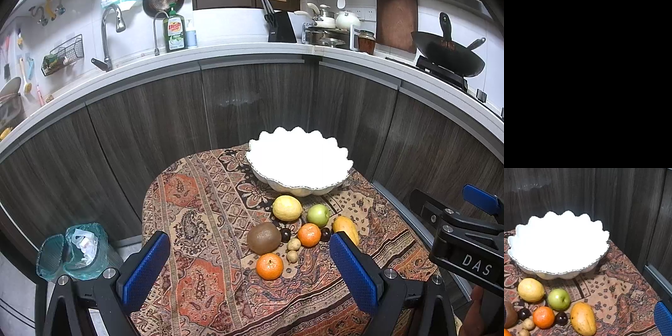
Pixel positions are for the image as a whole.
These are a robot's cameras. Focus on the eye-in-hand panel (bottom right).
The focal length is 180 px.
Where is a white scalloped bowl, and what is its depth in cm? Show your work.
Position in the image: (558, 248)
Edges: (509, 246), (607, 243)
Apparent span = √((607 - 509)² + (246 - 243)²) = 98 px
Actual span ≈ 27.6 cm
Distance from the camera = focal length × actual span / apparent span = 180 × 27.6 / 98 = 50.7 cm
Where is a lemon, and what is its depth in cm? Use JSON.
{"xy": [531, 289], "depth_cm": 38.1}
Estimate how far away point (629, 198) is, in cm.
56.1
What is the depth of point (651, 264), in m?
0.56
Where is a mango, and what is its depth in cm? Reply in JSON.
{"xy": [583, 318], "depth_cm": 33.6}
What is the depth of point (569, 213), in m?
0.60
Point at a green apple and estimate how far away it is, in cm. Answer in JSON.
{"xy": [559, 300], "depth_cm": 36.9}
